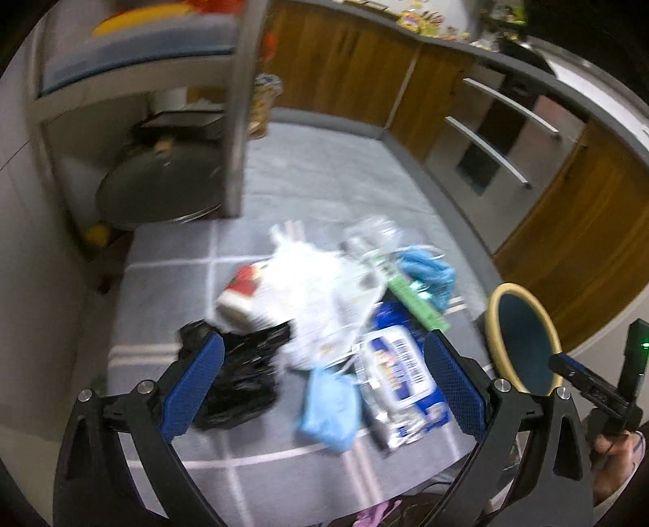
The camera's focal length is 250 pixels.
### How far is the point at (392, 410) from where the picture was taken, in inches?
8.6 inches.

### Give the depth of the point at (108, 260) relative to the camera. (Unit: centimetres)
33.4 centimetres.

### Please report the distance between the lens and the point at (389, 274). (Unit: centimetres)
30.4 centimetres.

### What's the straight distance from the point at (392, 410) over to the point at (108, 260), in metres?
0.502 metres.

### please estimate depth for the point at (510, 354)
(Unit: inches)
17.7 inches.

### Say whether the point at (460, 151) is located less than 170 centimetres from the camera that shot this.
Yes.

